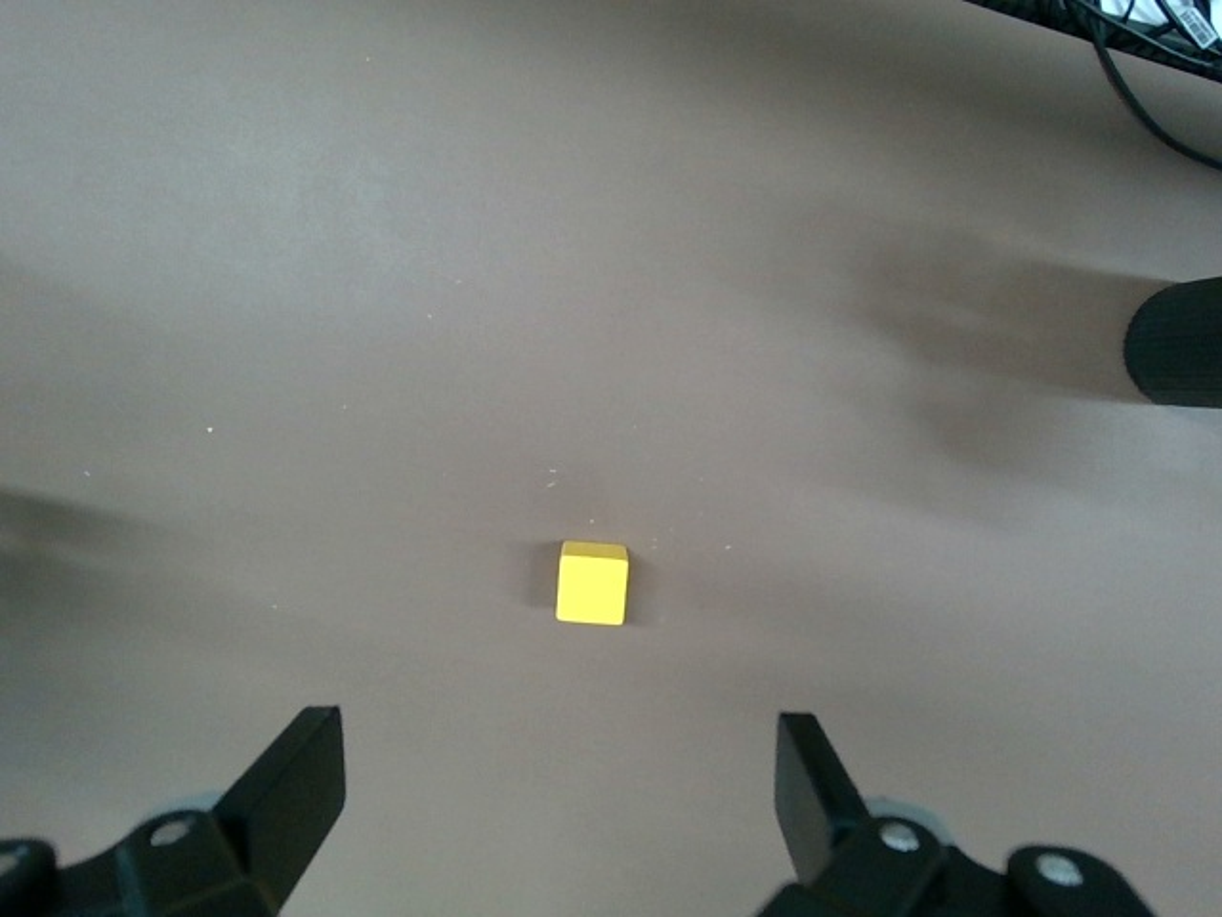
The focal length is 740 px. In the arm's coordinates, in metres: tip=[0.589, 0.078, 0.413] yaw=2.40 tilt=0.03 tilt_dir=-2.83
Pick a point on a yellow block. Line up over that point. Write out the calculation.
Yellow block: at (592, 593)
Going straight down, the gripper lands at: (590, 487)
Offset right in the picture ≈ 0.001 m
Offset up in the picture ≈ -0.072 m
Picture right, in the arm's axes = (cos(yaw), sin(yaw)) = (cos(2.40), sin(2.40)) = (-0.737, 0.675)
Picture up, in the arm's axes = (-sin(yaw), cos(yaw)) = (-0.675, -0.737)
Move = offset right · picture right + offset up · picture up = 0.001 · (-0.737, 0.675) + (-0.072) · (-0.675, -0.737) = (0.048, 0.054) m
Goal = tip + move = (0.589, 0.078) + (0.048, 0.054) = (0.637, 0.132) m
Distance to move = √(0.048² + 0.054²) = 0.072 m
Already lined up (within 0.02 m)? 0.072 ≥ 0.02, so no
